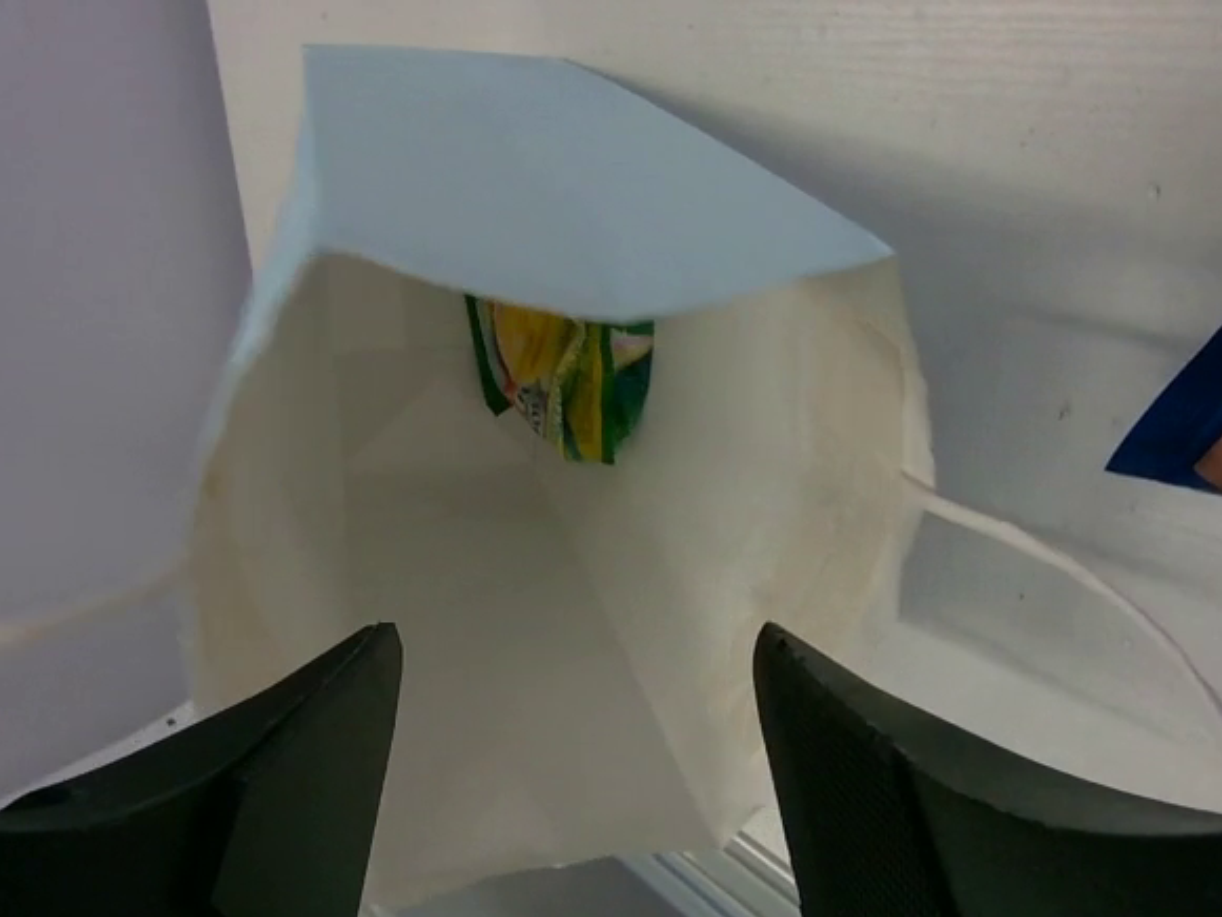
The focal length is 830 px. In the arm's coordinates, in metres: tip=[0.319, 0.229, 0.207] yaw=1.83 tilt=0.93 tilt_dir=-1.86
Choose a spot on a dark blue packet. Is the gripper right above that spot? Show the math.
Dark blue packet: pixel (1183, 440)
Going straight down, the gripper lands at: (1031, 402)
Error right in the picture ≈ 0.051 m
Error up in the picture ≈ 0.012 m, ignoring height (the point only appears below the landing spot because of the viewpoint)
Picture right, in the arm's axes = (cos(yaw), sin(yaw)) = (cos(1.83), sin(1.83)) = (-0.256, 0.967)
Picture up, in the arm's axes = (-sin(yaw), cos(yaw)) = (-0.967, -0.256)
Move = error right × picture right + error up × picture up = 0.051 × (-0.256, 0.967) + 0.012 × (-0.967, -0.256) = (-0.025, 0.046) m
New position = tip + move = (0.319, 0.229) + (-0.025, 0.046) = (0.294, 0.275) m
Distance to move = √((-0.025)² + 0.046²) = 0.052 m
Lined up (within 0.02 m)? 0.052 ≥ 0.02, so no
